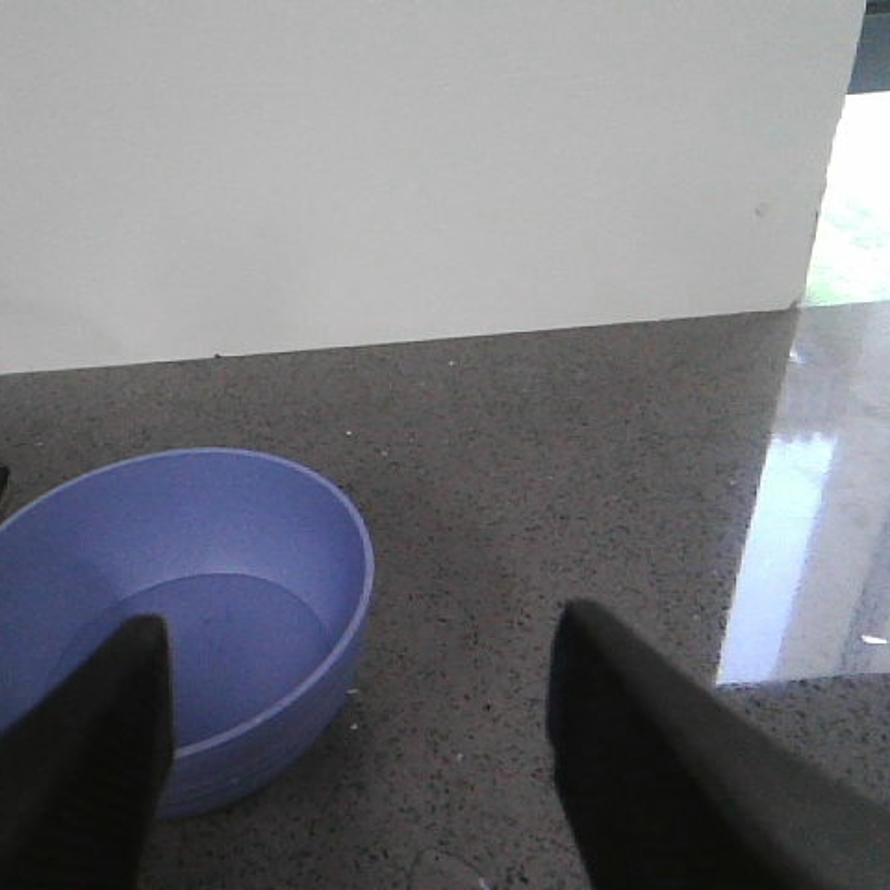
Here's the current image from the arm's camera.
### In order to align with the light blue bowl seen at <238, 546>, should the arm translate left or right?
left

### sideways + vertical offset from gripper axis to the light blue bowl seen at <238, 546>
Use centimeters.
left 5.4 centimeters and down 11.9 centimeters

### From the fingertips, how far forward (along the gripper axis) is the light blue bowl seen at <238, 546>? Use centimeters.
around 25.7 centimeters

